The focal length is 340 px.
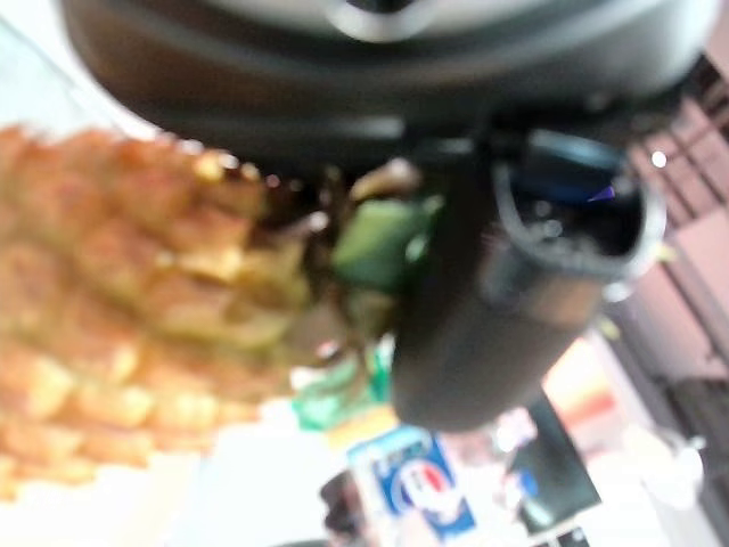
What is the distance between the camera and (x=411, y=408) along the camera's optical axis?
79mm

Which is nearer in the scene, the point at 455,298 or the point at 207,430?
the point at 455,298

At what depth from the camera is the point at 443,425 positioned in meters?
0.080

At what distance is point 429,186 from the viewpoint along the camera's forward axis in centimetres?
6.6

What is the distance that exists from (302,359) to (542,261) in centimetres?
5.4

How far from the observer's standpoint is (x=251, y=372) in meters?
0.076

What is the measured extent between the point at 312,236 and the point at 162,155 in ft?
0.124

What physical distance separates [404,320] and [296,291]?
0.024 meters

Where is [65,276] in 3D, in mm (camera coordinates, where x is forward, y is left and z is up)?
(66, 60, 2)

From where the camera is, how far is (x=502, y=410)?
0.074 metres

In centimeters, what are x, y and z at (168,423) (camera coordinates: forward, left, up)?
(7.9, 4.9, -3.1)

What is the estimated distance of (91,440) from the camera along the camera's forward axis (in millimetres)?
77

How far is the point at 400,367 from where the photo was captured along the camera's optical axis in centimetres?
7.6

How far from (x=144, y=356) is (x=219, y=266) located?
0.92 inches

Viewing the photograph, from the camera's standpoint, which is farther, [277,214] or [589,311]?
[277,214]

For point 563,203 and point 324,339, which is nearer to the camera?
point 563,203

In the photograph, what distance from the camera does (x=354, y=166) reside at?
6.2 cm

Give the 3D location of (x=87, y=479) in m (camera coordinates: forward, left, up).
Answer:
(0.084, 0.073, -0.048)

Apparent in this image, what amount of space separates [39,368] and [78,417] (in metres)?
0.014

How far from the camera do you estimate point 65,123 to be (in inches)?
8.71

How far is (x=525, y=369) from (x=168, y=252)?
7.2 cm
